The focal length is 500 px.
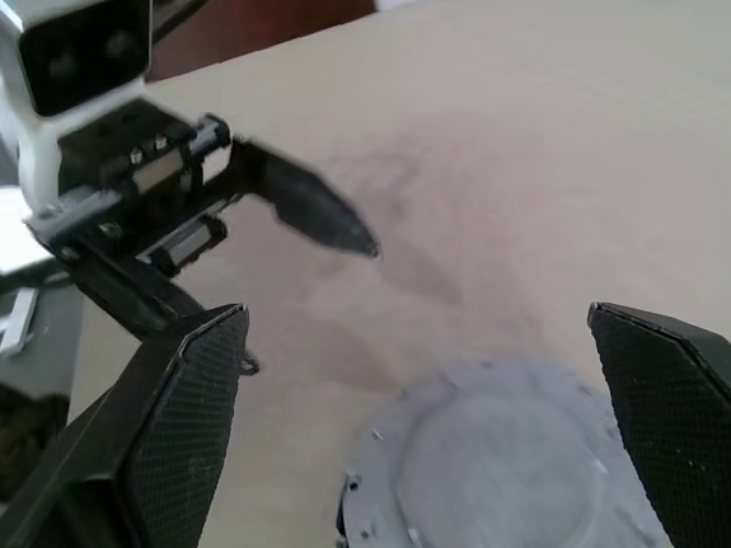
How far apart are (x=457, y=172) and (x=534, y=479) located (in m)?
0.215

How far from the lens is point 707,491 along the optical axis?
66 mm

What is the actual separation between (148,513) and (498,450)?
126 millimetres

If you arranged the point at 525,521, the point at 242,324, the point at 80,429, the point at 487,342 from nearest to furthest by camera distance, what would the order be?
the point at 80,429, the point at 242,324, the point at 525,521, the point at 487,342

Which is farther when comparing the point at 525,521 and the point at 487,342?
the point at 487,342

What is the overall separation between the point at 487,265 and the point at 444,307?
1.37 inches

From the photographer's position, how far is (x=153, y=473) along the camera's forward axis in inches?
2.41

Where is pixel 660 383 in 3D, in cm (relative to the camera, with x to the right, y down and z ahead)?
(4.6, 1.7, 7.7)

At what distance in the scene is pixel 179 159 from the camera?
180mm

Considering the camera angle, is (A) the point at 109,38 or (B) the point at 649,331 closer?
(B) the point at 649,331

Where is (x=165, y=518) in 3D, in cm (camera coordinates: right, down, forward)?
(-2.5, 3.1, 6.3)

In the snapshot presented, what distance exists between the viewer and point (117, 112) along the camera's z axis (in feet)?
0.583

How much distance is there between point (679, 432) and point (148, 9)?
0.180 metres

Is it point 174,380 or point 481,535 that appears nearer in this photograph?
point 174,380

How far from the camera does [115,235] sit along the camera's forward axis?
6.87 inches

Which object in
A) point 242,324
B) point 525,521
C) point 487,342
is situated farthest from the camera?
point 487,342

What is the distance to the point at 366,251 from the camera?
0.611ft

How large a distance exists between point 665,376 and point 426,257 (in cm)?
20.2

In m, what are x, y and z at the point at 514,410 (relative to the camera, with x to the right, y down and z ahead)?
(0.050, 0.046, 0.169)

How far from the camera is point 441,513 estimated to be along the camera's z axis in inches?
6.05

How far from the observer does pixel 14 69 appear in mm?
142

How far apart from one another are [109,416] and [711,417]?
3.07 inches

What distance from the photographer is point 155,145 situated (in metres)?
0.173
